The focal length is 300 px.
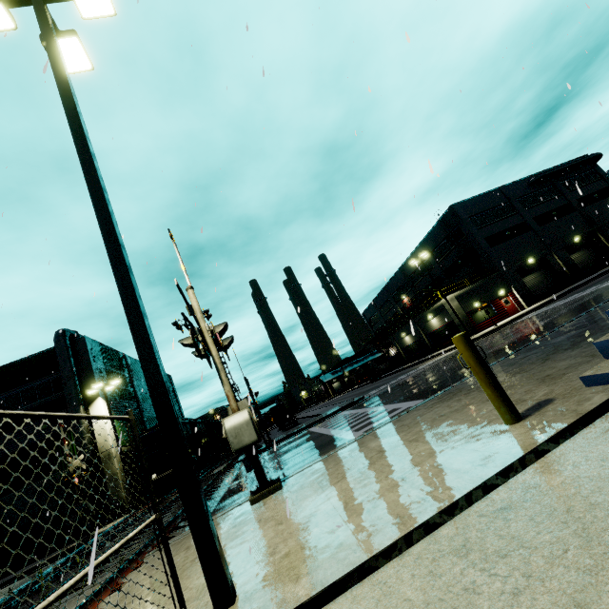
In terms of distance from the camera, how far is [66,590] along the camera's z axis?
5.64 feet

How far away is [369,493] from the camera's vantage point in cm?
374

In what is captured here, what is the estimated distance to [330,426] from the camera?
53.3ft

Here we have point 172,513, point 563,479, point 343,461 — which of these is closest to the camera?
point 563,479

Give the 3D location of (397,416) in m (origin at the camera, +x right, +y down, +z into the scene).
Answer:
(2.38, 2.86, 7.80)

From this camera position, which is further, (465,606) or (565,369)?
(565,369)

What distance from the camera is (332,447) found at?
9.80m

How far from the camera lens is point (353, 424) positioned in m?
12.6

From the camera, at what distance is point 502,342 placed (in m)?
15.6

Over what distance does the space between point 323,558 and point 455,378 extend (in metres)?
10.3

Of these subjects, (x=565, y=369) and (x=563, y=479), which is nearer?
(x=563, y=479)

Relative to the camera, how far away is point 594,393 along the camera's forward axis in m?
3.39

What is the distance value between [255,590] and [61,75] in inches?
292

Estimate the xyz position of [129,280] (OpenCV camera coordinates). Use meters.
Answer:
(-2.14, -0.30, 3.73)

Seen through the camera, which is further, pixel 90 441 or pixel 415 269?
pixel 415 269

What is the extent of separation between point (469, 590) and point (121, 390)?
34.9 m

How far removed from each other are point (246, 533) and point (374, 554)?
2.91 m

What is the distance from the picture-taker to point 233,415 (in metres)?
6.63

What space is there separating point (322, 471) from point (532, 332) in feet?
41.0

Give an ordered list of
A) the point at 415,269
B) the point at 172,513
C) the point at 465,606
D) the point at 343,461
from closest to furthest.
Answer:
the point at 465,606 → the point at 343,461 → the point at 172,513 → the point at 415,269

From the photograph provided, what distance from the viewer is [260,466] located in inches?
260

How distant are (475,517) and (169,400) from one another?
9.96 feet

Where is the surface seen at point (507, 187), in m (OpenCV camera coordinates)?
(26.73, -15.34, 40.06)
